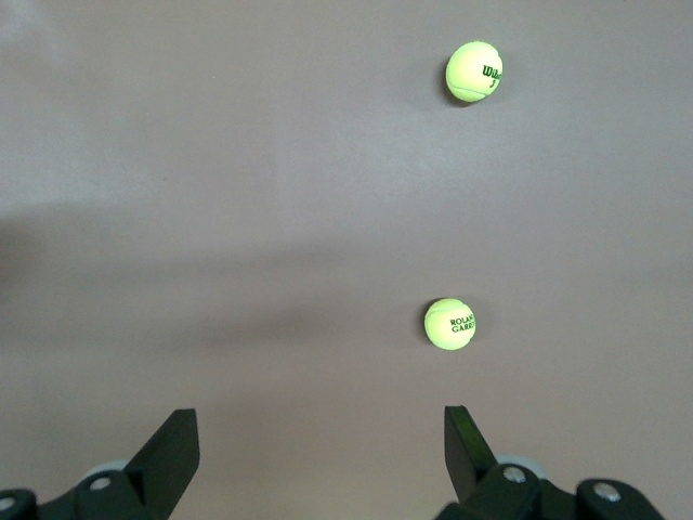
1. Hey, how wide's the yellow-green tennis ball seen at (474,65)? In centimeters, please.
Just about 6.4 cm.
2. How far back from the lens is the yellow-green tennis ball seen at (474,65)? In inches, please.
Close to 19.2 in.
